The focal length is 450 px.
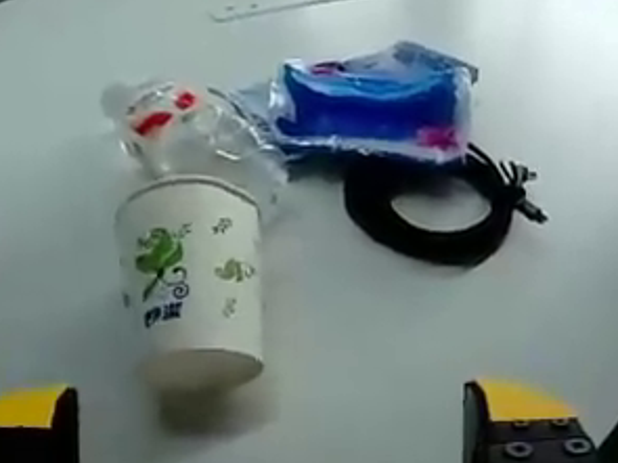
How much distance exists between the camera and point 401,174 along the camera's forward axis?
0.962 feet

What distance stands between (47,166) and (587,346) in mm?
396

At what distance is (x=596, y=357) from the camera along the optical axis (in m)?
0.20

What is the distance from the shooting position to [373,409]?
0.19 meters

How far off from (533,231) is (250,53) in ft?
1.09

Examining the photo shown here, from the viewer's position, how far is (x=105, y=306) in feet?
0.73

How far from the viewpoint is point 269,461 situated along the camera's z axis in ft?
0.56

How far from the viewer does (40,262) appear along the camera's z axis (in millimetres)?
240

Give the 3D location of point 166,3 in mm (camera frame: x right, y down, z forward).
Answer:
(-215, -349, 588)

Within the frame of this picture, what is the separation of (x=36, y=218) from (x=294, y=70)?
0.21 m

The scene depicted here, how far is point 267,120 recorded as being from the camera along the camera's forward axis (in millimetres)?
304

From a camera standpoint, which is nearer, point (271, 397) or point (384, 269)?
point (271, 397)

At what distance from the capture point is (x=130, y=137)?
260 mm

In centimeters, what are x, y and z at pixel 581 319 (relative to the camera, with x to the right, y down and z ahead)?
(15.7, 5.3, 21.6)

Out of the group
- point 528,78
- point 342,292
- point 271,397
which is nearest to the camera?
point 271,397

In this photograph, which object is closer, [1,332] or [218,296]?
[218,296]

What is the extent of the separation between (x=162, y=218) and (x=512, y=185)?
21.6 cm

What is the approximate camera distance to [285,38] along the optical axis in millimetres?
467

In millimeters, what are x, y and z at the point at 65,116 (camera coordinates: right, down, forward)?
(-227, -106, 360)

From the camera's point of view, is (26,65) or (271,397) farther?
(26,65)

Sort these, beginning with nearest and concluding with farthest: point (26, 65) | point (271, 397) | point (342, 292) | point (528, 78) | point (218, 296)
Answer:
1. point (218, 296)
2. point (271, 397)
3. point (342, 292)
4. point (528, 78)
5. point (26, 65)

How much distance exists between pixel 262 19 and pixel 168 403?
1.572 ft

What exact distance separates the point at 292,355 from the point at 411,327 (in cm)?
6.2
